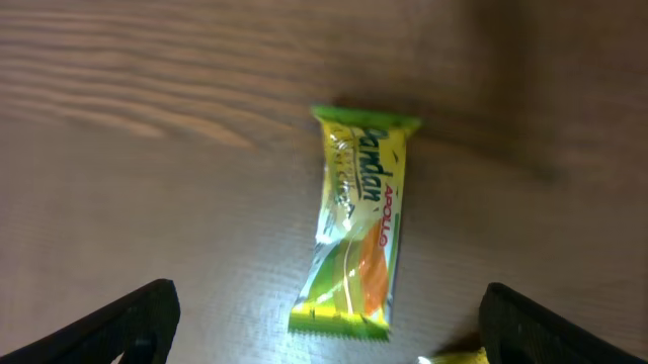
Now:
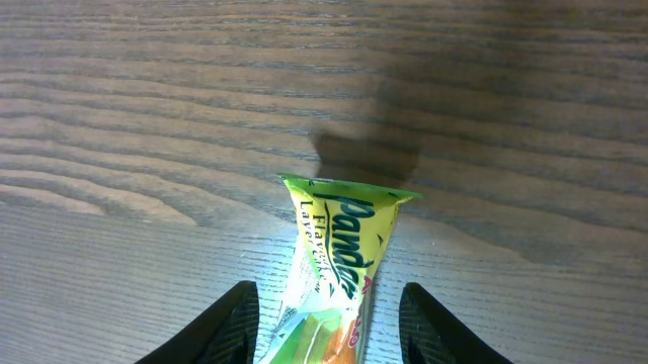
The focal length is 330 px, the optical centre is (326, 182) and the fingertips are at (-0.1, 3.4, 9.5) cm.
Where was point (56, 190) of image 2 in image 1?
[122, 115]
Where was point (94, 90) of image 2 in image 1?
[174, 31]
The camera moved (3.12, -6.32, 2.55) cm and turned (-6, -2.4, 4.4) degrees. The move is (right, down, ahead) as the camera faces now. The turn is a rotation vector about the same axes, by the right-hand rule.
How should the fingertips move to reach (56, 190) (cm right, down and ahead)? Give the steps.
Same point in image 1: (122, 115)
Lens distortion: small
Without the rotation = (122, 115) rotated by (6, 2.4, -4.4) degrees = (130, 96)
Disparity in y = 96 - 190 = -94 px
Pixels from centre = 96 - 182 = -86 px
Depth = (focal length * move down - pixels from centre * move ahead) / disparity = (330 * (-6.32) - (-86) * 2.55) / (-94) = (-2085.6 - (-219.3)) / (-94) = -1866.3 / (-94) = 19.9 cm
Right of the camera: about -16.6 cm
Down from the camera: about 0.5 cm
From the fingertips = (right, down, depth) - fingertips = (-16.6, 0.5, 19.9) - (-0.1, 3.4, 9.5) = (-16.5, -2.9, 10.4) cm
Is that point where the fingertips would close? no
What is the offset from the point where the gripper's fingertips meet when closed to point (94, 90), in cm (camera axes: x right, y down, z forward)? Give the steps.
Same point in image 1: (174, 31)
Lens distortion: small
Without the rotation = (174, 31) rotated by (6, 2.4, -4.4) degrees = (170, 3)
Disparity in y = 3 - 90 = -87 px
Pixels from centre = 3 - 182 = -179 px
Depth = (focal length * move down - pixels from centre * move ahead) / disparity = (330 * (-6.32) - (-179) * 2.55) / (-87) = (-2085.6 - (-456.45)) / (-87) = -1629.15 / (-87) = 18.7 cm
Right of the camera: about -13.3 cm
Down from the camera: about -5.3 cm
From the fingertips = (right, down, depth) - fingertips = (-13.3, -5.3, 18.7) - (-0.1, 3.4, 9.5) = (-13.2, -8.7, 9.2) cm
Is that point where the fingertips would close? no
